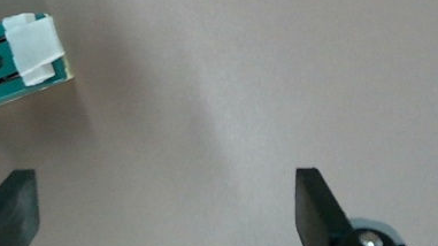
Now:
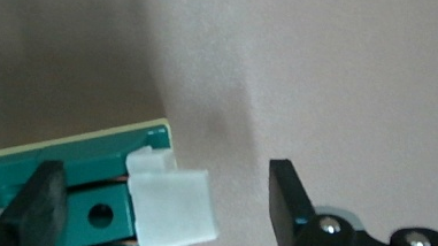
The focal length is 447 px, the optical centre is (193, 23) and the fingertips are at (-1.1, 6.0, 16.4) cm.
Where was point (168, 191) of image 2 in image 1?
[29, 33]
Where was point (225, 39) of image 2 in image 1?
out of view
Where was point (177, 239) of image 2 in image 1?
[39, 61]
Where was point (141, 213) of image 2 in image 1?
[16, 51]
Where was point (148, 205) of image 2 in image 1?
[19, 45]
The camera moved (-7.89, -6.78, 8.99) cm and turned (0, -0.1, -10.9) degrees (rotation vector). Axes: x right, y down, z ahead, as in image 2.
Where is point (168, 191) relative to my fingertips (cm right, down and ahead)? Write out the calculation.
Match in image 1: (29, 33)
Lens distortion: small
Without the rotation = (29, 33) rotated by (0, 0.1, 10.9) degrees = (31, 2)
Parallax in y = 2 - 191 = -189 px
Pixels from centre = 2 - 23 = -21 px
Depth = (focal length × move down - pixels from centre × move ahead) / parallax = (447 × (-6.78) - (-21) × 8.99) / (-189) = (-3030.66 - (-188.79)) / (-189) = -2841.87 / (-189) = 15.0 cm
Right of the camera = (x - centre x) × depth / focal length = (168 - 193) × 15.0 / 447 = -0.8 cm
Down from the camera = (y - centre y) × depth / focal length = (191 - 23) × 15.0 / 447 = 5.6 cm
Offset = (right, down, depth) - fingertips = (-0.8, 5.6, 15.0) - (-1.1, 6.0, 16.4) = (0.3, -0.4, -1.4) cm
Between the fingers? yes
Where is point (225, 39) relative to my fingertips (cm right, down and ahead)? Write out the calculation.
Match in image 1: out of view, so can't triangulate
Estimated depth ≈ 21.4 cm
Right of the camera = (x - centre x) × depth / focal length = (225 - 193) × 21.4 / 447 = 1.5 cm
Down from the camera = (y - centre y) × depth / focal length = (39 - 23) × 21.4 / 447 = 0.8 cm
Offset = (right, down, depth) - fingertips = (1.5, 0.8, 21.4) - (-1.1, 6.0, 16.4) = (2.6, -5.2, 5.0) cm
Between the fingers? no
